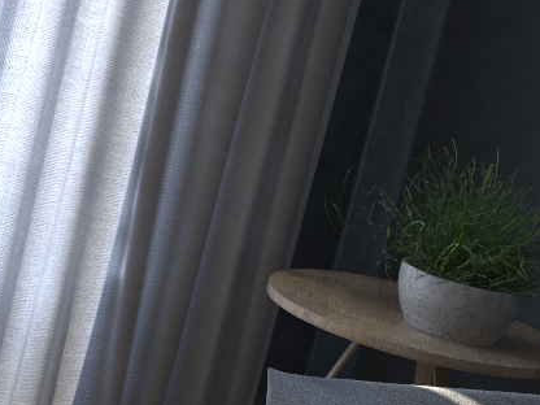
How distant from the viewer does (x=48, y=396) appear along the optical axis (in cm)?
256

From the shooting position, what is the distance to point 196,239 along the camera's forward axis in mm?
2631

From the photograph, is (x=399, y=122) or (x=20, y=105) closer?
(x=20, y=105)

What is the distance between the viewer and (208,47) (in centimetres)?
259

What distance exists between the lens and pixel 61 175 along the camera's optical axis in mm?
2450

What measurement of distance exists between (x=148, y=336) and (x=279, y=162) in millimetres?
502

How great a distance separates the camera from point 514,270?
6.80ft

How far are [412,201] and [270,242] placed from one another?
0.39 metres

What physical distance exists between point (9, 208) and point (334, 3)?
0.86 metres

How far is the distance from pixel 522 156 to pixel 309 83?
522mm

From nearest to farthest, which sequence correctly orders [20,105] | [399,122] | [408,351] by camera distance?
[408,351]
[20,105]
[399,122]

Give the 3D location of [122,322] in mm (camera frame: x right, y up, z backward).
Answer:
(-320, -264, -2594)

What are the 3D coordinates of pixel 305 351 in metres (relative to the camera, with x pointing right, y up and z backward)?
(0.10, -0.40, -3.13)

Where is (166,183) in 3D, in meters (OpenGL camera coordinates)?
(-0.22, 0.04, -2.57)

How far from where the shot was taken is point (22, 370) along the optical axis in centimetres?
256

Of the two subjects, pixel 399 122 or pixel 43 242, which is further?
pixel 399 122

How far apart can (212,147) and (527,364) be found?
93 centimetres

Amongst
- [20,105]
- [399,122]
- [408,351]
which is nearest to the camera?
[408,351]

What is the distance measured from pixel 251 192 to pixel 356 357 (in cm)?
59

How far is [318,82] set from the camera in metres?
2.69

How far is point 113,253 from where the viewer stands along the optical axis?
2598mm

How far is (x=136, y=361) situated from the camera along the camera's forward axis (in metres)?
2.69
